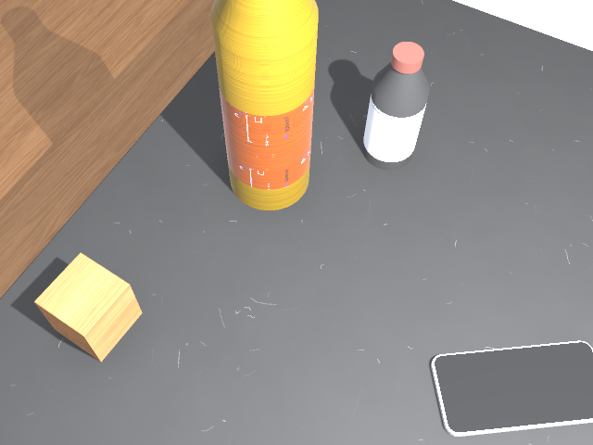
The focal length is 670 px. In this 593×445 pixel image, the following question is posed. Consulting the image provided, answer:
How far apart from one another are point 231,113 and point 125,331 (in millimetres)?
232

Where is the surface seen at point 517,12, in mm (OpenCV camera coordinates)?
(320, -304, 973)

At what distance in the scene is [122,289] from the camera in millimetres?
598

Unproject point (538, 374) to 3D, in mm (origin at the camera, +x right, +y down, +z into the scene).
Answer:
(225, 141, 623)

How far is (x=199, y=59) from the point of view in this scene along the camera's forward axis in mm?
1862

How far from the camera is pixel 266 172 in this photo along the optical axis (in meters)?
0.663

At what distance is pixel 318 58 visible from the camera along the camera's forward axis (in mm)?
841

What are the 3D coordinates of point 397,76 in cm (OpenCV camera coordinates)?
(9.8, -14.2, 65.0)

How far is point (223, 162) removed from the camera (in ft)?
2.475

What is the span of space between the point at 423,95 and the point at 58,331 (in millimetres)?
423

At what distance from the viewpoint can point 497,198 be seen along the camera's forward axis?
735 millimetres

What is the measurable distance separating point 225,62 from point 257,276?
0.227 meters

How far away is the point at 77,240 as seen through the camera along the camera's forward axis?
2.292 ft

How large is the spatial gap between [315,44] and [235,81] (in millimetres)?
74

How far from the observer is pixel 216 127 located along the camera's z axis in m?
0.781

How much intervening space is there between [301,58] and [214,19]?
0.251 ft

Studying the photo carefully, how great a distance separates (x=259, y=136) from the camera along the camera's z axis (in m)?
0.615

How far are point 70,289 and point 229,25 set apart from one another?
0.271 metres
